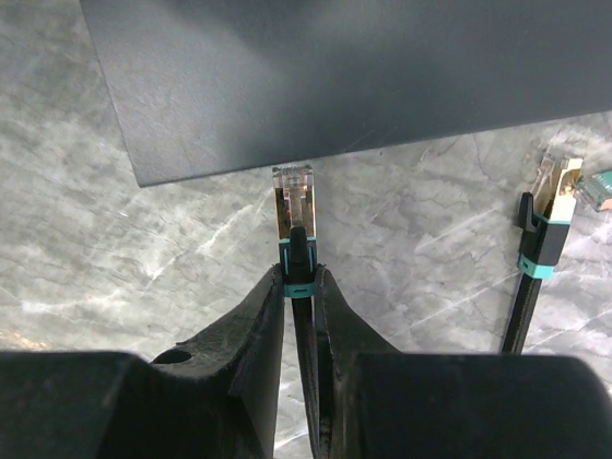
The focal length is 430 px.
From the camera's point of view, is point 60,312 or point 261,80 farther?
point 60,312

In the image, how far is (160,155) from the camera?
12.3cm

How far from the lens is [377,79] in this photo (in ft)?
0.365

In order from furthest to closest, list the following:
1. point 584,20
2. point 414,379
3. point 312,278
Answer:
point 312,278 → point 584,20 → point 414,379

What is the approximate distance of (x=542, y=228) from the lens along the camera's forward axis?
141 mm

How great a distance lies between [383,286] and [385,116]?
7.0 cm

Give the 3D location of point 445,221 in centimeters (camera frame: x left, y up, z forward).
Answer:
(-4.9, 0.3, 15.1)

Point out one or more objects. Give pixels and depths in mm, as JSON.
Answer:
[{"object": "switch", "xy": [350, 65], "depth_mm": 110}]

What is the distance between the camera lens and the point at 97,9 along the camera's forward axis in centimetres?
10.5

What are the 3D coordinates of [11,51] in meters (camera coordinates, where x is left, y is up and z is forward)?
(0.090, 0.054, 0.131)

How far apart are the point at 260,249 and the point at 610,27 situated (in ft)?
0.395

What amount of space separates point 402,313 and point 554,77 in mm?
95

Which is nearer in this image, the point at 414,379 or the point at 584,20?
the point at 414,379

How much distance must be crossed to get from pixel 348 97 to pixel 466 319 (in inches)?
4.03

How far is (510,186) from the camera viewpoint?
146mm

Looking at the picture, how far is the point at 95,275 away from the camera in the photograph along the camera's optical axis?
0.527ft

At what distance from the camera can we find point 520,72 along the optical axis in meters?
0.110

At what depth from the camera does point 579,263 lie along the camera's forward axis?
0.516 ft
